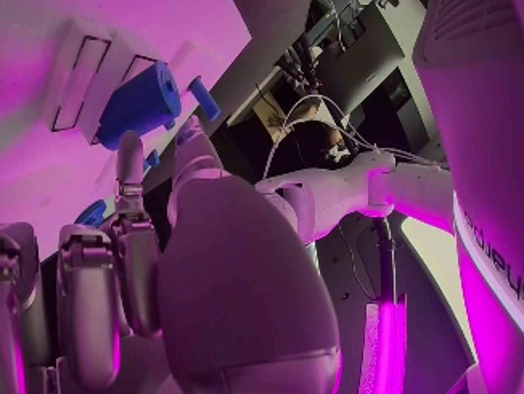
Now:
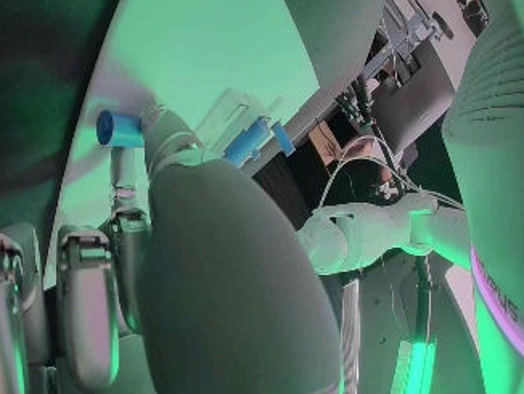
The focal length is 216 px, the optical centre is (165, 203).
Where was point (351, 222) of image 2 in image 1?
[300, 192]
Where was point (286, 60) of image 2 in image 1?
out of view
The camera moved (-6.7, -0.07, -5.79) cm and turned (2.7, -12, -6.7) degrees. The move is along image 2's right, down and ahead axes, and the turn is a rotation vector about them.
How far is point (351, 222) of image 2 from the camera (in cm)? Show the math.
In image 1: (300, 192)
Lens distortion: too large to triangulate
Estimated depth: about 34.0 cm
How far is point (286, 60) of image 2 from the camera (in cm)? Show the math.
In image 1: out of view, so can't triangulate
Estimated depth: about 16.1 cm
